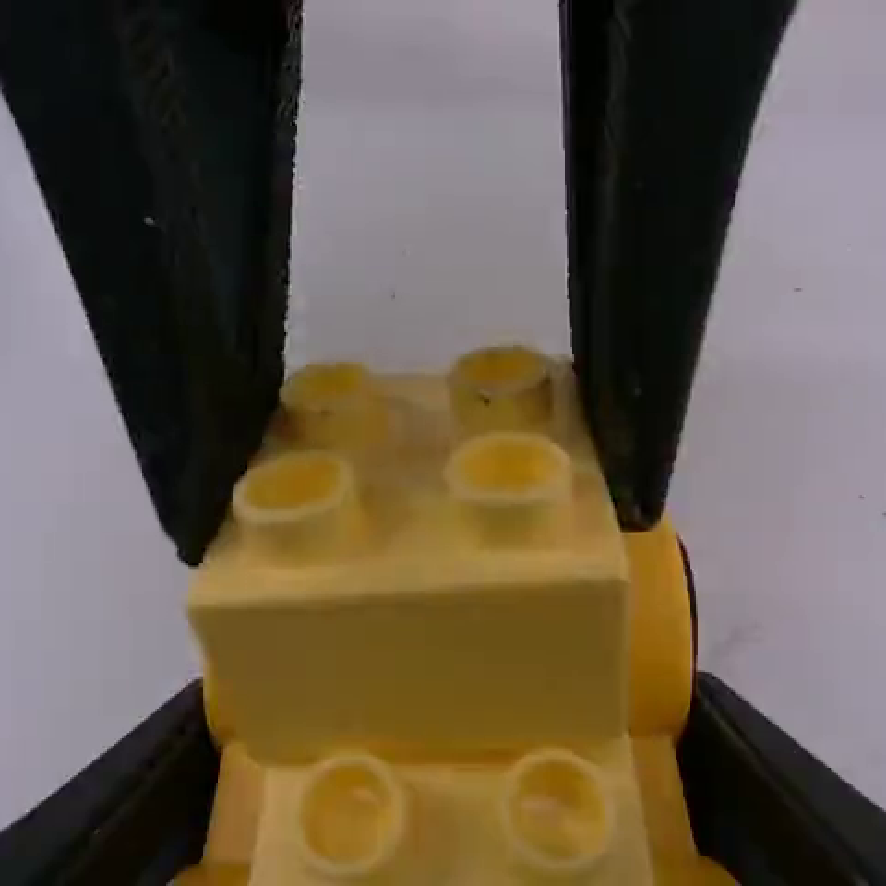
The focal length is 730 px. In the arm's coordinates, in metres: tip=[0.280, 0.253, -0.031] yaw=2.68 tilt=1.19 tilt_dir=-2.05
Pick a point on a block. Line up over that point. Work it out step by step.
Block: at (554, 813)
Where the gripper would land: (461, 717)
Error right in the picture ~ 0.007 m
Error up in the picture ~ -0.021 m
Picture right, in the arm's axes = (cos(yaw), sin(yaw)) = (cos(2.68), sin(2.68)) = (-0.895, 0.445)
Picture up, in the arm's axes = (-sin(yaw), cos(yaw)) = (-0.445, -0.895)
Move = error right * picture right + error up * picture up = 0.007 * (-0.895, 0.445) + (-0.021) * (-0.445, -0.895) = (0.003, 0.022) m
Target = tip + move = (0.280, 0.253) + (0.003, 0.022) = (0.283, 0.275) m
Distance to move = sqrt(0.003**2 + 0.022**2) = 0.022 m
Lined up before the move (within 0.02 m)? 0.022 >= 0.02, so no
